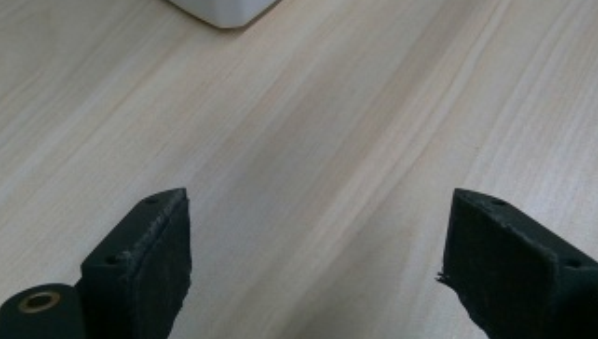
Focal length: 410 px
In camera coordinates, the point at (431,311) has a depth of 14 cm.
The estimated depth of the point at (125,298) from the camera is 6 cm.
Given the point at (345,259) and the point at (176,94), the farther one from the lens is the point at (176,94).
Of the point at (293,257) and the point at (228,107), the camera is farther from the point at (228,107).
